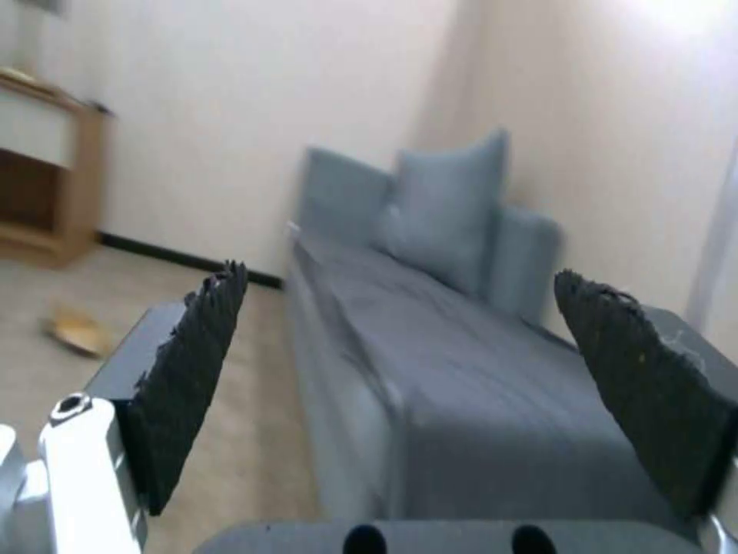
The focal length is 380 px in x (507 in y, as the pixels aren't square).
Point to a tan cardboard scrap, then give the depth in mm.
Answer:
[78,332], 951 mm

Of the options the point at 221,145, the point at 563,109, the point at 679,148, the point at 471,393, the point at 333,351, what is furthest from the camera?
the point at 221,145

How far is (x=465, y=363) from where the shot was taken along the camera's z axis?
2.209 ft

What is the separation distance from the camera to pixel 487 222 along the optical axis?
138.0 cm

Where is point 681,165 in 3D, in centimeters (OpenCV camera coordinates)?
(77.4, -20.9, 92.5)

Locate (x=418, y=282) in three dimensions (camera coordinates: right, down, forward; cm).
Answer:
(15.9, 1.4, 122.3)

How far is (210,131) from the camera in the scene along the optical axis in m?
1.737

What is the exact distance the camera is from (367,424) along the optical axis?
0.528 meters

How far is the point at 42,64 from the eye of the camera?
5.008 ft

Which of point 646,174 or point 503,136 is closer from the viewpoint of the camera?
point 646,174

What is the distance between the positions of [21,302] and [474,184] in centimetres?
146.0

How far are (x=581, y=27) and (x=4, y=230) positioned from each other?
2.045m

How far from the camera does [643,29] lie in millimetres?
1073

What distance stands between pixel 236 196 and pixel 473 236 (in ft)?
3.710

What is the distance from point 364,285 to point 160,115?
50.79 inches

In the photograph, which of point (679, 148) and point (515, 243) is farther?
point (515, 243)

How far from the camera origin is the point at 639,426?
93 mm

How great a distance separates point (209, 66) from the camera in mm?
1697
